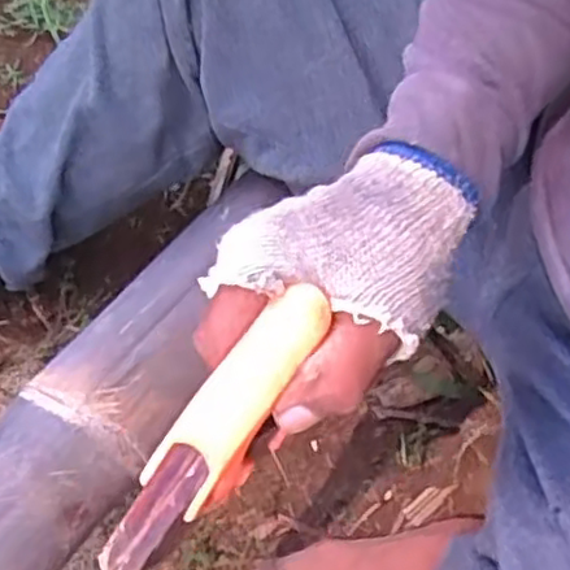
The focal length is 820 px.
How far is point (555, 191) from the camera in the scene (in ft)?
1.312

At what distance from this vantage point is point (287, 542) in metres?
0.623

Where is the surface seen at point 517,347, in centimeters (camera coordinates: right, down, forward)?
(11.7, 3.1, 43.0)

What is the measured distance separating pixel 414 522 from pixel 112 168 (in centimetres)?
34.7

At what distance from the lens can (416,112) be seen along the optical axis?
362 millimetres

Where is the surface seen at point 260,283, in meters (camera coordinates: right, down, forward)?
(-0.010, -0.001, 0.325)

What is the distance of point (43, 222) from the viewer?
0.590 m

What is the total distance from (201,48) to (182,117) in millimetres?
62

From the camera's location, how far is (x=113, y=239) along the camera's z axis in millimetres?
700

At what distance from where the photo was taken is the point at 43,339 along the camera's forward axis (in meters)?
0.667

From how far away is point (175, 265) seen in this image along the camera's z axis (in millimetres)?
575

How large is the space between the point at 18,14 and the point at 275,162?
39.6cm

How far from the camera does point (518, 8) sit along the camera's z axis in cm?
36.3

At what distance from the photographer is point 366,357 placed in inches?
12.53

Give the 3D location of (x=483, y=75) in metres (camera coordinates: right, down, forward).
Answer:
(0.084, -0.089, 0.354)

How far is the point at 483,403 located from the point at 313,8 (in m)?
0.333

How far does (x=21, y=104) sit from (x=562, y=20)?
39.7 cm
